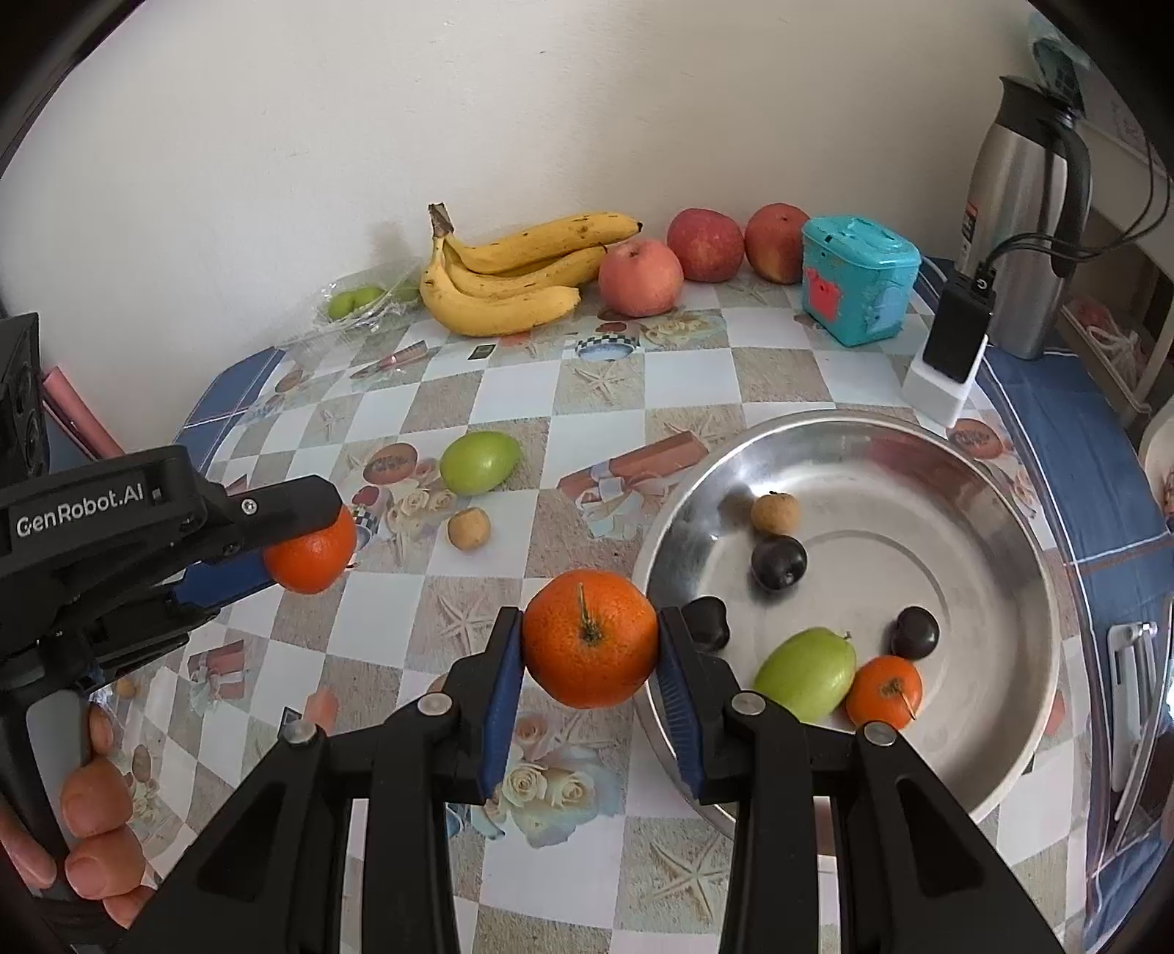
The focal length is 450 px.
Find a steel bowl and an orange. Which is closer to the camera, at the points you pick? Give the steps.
Steel bowl: at (902, 525), depth ≈ 21.2 cm
Orange: at (588, 627), depth ≈ 10.4 cm
Compare the depths: 10.4 < 21.2
Closer to the camera: orange
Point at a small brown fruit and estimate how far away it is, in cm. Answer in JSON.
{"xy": [776, 511], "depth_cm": 21.5}
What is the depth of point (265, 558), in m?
0.134
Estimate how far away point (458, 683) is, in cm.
8.6
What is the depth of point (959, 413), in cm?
22.8
